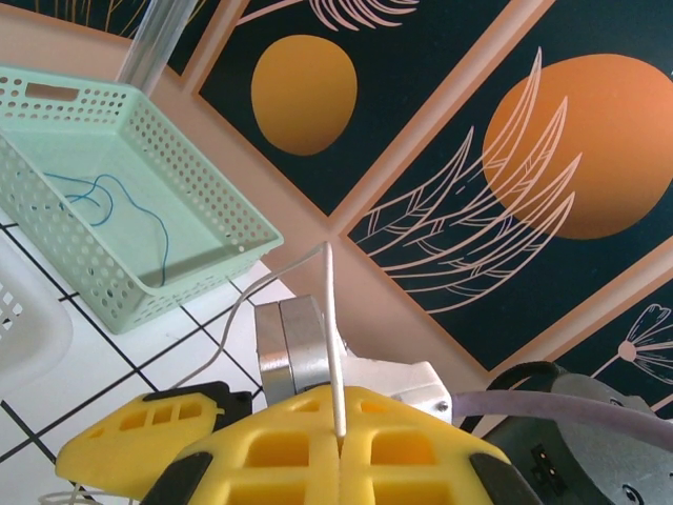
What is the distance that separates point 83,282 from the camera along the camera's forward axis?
0.41 meters

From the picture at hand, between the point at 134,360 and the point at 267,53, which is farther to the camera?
the point at 267,53

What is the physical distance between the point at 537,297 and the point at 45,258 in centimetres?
61.4

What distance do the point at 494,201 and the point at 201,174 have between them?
427 millimetres

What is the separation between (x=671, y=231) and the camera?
0.52 metres

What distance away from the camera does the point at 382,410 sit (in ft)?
0.26

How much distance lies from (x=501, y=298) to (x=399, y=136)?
0.28 metres

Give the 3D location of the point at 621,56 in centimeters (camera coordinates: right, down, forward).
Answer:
(34.2, -23.6, 48.9)

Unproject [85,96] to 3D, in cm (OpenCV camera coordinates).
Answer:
(-34.0, -21.6, 56.2)

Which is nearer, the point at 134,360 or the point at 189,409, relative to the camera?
the point at 189,409

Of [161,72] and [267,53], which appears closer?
[267,53]

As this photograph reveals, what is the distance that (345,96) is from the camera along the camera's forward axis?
0.62 m

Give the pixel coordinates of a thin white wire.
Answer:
[330,326]

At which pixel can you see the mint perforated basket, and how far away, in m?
(200, 240), 0.597 m

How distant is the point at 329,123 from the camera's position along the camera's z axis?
63.6 cm

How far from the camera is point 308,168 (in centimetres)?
66.7

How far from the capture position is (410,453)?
0.07 meters

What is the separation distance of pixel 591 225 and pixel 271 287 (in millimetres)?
456

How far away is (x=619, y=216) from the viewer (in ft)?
1.75
